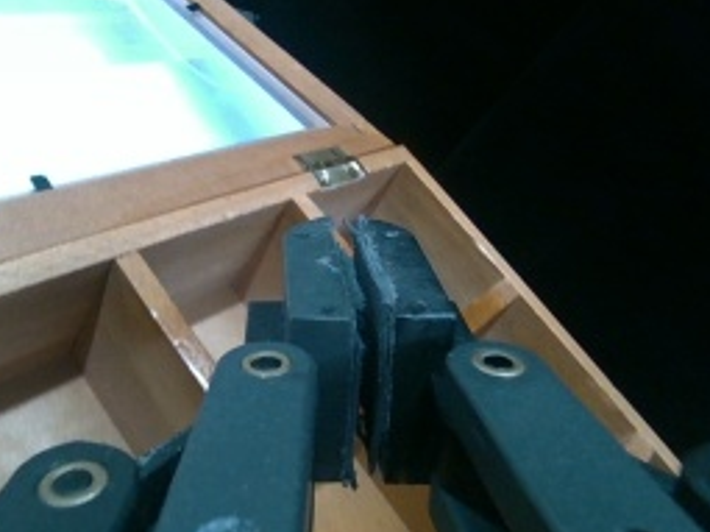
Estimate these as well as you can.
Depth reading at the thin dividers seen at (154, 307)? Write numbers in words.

thirteen centimetres

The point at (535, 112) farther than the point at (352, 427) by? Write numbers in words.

eighty centimetres

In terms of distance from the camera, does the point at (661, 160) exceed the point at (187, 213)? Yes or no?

yes

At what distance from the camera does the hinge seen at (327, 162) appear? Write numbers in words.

twenty-one centimetres

